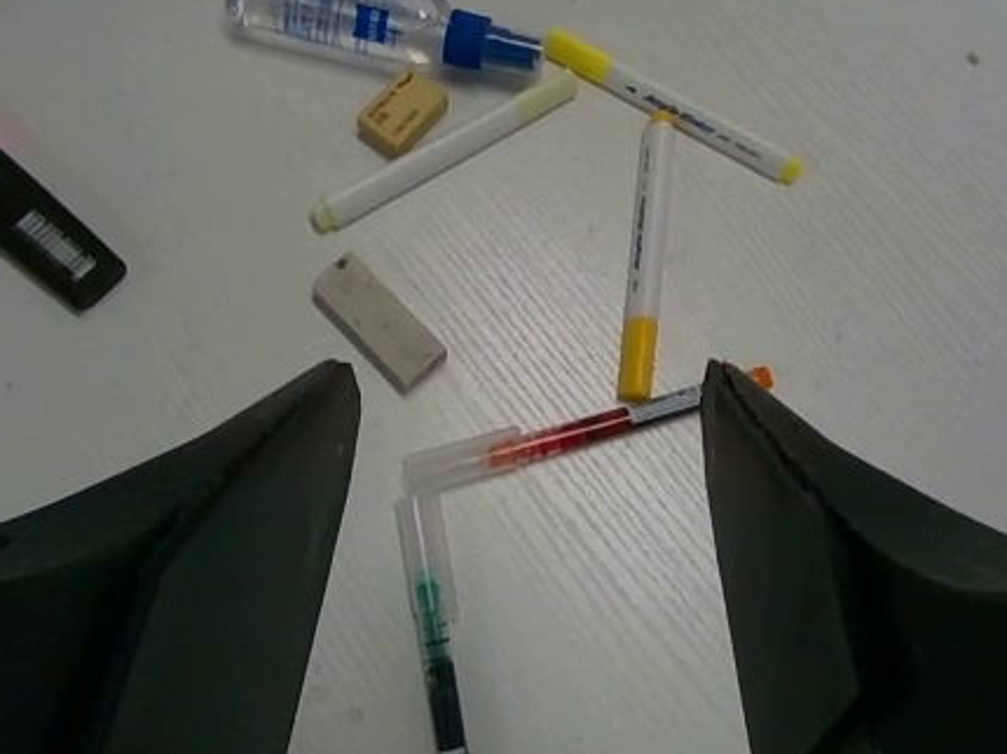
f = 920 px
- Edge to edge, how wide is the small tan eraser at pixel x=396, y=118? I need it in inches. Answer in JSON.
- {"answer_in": 1.0}
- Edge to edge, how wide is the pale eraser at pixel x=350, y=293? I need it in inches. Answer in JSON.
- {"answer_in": 0.9}
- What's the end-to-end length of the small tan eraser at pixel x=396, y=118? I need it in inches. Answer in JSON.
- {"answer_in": 1.5}
